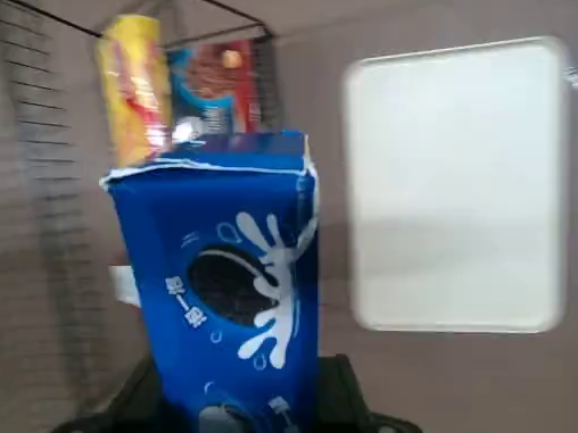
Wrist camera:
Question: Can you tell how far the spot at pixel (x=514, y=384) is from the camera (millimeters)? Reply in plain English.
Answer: The depth of the spot at pixel (x=514, y=384) is 609 millimeters.

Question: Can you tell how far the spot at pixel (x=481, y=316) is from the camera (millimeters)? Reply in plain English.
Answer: The depth of the spot at pixel (x=481, y=316) is 608 millimeters.

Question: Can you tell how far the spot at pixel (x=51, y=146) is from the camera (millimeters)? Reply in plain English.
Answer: The depth of the spot at pixel (x=51, y=146) is 732 millimeters.

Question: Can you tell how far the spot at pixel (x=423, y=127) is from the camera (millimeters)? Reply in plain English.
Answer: The depth of the spot at pixel (x=423, y=127) is 596 millimeters.

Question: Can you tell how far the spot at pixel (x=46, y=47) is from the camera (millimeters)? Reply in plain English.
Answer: The depth of the spot at pixel (x=46, y=47) is 711 millimeters.

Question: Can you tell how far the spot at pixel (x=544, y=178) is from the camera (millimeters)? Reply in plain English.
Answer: The depth of the spot at pixel (x=544, y=178) is 571 millimeters.

